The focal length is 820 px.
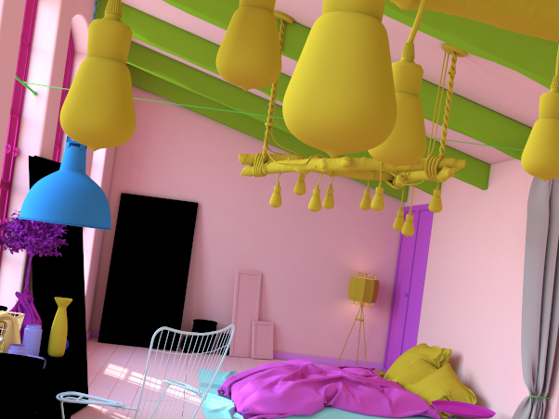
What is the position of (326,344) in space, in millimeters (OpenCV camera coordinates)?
(723, 2079, 12606)

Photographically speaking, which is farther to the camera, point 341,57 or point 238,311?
point 238,311

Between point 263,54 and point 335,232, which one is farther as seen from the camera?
point 335,232

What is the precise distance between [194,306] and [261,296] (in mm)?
1021

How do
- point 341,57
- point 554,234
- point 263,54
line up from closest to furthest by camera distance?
1. point 341,57
2. point 263,54
3. point 554,234

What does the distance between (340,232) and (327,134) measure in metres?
12.0

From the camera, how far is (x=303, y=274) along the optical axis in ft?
41.3

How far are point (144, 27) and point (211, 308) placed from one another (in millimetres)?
5023

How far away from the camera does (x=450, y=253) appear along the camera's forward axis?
1011cm

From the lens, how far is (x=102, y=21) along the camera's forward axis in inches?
44.1

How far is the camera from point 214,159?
41.1 ft

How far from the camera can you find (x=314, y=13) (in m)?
6.51

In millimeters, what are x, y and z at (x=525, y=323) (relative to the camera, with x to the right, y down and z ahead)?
(2067, 957, 6862)

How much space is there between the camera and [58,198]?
4.56 metres

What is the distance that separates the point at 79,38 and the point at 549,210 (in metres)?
5.13

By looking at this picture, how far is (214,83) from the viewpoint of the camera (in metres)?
10.7

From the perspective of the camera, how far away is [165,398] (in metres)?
8.53

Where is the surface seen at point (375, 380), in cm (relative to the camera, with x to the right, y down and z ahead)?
(103, 183, 872)

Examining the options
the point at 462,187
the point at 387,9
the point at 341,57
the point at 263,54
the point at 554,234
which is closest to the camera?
the point at 341,57

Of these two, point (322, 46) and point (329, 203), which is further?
point (329, 203)

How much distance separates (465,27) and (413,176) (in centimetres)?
162

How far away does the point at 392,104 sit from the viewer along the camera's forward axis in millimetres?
709

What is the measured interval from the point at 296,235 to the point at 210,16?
614 cm
